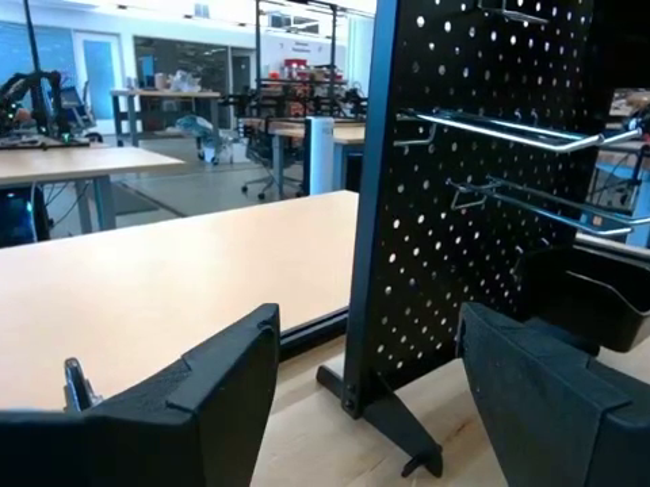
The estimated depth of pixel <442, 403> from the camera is 36.9 cm.
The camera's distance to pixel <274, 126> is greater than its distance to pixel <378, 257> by 291.7 cm.
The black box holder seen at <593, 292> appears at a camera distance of 36.6 cm.
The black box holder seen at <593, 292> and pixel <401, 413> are 19.7 cm apart.
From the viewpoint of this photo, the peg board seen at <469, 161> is 32.9 cm away.
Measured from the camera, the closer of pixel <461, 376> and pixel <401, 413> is pixel <401, 413>.
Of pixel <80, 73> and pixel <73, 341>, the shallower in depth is pixel <73, 341>.
